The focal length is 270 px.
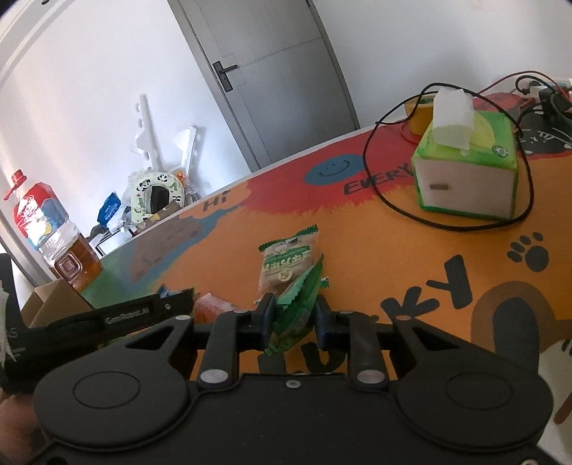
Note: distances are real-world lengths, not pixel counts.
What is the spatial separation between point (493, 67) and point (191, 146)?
5.569 feet

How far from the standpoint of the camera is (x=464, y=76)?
601mm

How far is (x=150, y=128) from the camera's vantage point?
1562 mm

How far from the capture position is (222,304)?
0.713 ft

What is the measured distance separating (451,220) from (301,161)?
0.30 m

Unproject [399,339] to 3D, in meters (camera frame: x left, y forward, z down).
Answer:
(-0.034, 0.078, 0.034)

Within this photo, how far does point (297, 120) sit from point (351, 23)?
834 mm

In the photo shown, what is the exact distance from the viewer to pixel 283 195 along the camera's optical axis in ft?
1.25

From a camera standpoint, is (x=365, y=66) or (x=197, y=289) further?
(x=365, y=66)

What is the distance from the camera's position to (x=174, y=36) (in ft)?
4.21

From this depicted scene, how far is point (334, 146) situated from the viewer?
46.1 centimetres

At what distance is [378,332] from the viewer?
8.6cm

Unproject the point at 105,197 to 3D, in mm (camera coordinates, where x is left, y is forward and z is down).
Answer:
(1549, 1789, -316)

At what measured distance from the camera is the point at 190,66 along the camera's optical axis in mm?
1433

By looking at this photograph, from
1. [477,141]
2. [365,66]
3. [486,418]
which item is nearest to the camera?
[486,418]

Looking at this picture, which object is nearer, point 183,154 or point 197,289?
point 197,289

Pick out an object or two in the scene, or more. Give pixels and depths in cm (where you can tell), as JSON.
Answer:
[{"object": "green snack packet", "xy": [300, 304], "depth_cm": 12.3}, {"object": "green label", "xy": [287, 260], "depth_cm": 21.0}, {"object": "looping black cable", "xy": [393, 207]}, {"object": "orange packet", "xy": [215, 304], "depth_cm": 21.9}, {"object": "large oil bottle", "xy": [60, 243]}, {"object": "green tissue box", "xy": [464, 178], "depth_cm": 18.7}]

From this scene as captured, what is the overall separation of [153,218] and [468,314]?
180.9 centimetres
